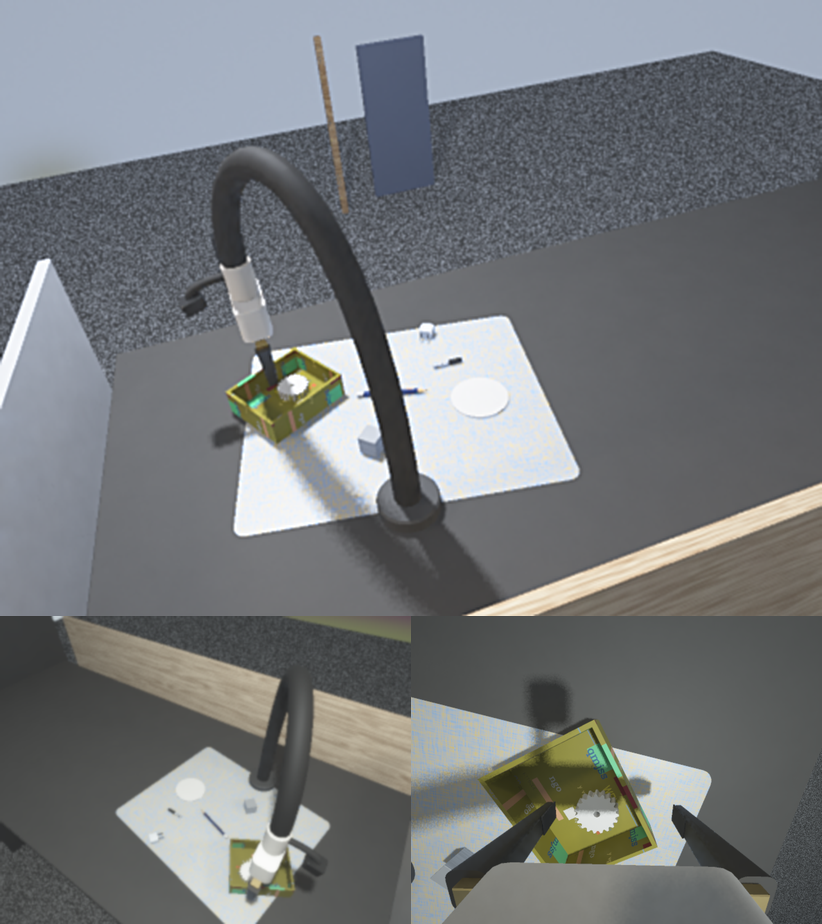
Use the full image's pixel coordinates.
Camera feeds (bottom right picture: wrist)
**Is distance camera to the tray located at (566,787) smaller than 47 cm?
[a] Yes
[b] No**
[a] Yes

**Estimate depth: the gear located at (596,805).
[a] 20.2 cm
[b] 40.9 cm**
[a] 20.2 cm

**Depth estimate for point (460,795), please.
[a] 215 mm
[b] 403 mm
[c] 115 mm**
[a] 215 mm

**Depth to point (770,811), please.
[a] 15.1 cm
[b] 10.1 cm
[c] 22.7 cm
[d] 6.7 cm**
[c] 22.7 cm

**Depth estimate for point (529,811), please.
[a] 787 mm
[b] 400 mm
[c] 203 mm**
[c] 203 mm

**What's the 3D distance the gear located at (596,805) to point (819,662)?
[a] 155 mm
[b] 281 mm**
[b] 281 mm

